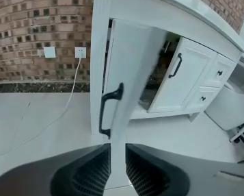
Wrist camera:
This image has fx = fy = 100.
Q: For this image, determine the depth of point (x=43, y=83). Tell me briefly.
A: Around 79.8 cm.
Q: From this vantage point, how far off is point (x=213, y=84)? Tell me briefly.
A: 60.5 cm from the camera.
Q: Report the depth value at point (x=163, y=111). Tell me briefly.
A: 65.9 cm from the camera.
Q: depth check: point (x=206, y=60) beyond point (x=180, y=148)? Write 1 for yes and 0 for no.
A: 0
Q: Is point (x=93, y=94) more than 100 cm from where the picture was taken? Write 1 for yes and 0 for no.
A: 0
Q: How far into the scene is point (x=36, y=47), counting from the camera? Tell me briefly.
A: The depth is 60.1 cm.
